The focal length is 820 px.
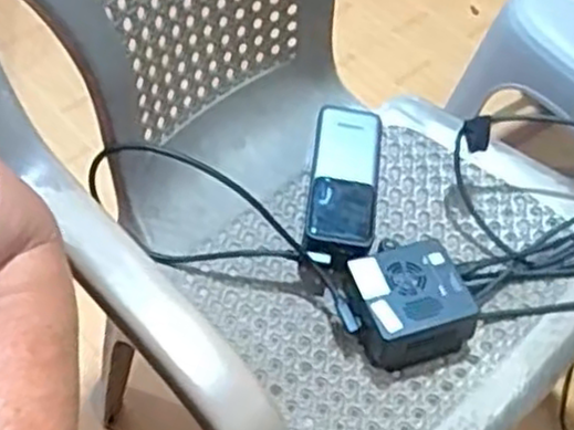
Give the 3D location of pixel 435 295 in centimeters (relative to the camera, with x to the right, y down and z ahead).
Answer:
(10.7, 5.8, 58.9)

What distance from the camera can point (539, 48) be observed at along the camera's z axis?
851 mm

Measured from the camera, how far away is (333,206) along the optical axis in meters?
0.632

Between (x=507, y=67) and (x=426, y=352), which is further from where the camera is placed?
(x=507, y=67)

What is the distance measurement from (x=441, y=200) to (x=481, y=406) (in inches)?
7.51

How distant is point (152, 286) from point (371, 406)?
0.795 ft

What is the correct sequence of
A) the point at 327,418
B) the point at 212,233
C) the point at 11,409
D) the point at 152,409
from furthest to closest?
the point at 152,409
the point at 212,233
the point at 327,418
the point at 11,409

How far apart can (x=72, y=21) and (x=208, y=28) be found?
0.519ft

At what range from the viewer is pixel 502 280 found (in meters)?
0.656

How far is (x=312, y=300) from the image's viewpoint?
64.0 cm

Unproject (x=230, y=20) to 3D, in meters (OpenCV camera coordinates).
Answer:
(-0.044, -0.153, 0.637)

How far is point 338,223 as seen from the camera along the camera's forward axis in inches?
24.67

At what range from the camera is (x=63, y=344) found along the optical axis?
1.062 feet

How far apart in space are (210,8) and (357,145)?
0.527ft

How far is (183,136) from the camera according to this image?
699 millimetres

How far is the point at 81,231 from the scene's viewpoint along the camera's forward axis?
412 millimetres

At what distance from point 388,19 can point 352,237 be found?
793 millimetres

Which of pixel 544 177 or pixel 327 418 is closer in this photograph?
pixel 327 418

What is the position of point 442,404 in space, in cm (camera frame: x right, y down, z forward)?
(11.1, 13.5, 58.5)

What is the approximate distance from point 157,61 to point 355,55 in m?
0.686

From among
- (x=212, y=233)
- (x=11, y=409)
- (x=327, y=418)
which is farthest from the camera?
(x=212, y=233)

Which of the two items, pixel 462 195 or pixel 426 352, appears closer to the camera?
pixel 426 352

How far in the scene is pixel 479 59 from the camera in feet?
3.008
